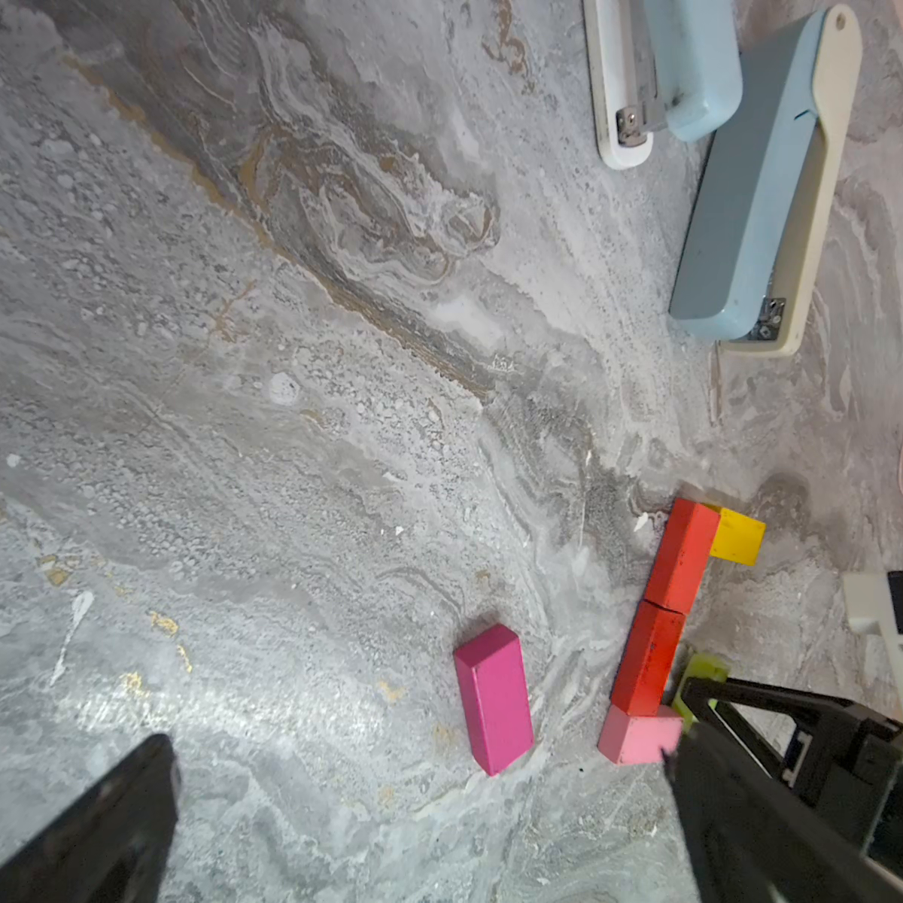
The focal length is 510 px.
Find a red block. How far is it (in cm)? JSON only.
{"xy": [683, 556], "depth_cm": 28.5}
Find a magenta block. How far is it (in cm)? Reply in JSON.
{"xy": [487, 660], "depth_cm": 22.2}
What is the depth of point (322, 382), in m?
0.18
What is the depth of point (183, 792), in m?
0.17
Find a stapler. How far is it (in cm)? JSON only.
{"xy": [768, 180], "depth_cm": 23.7}
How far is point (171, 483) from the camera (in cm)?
15.8
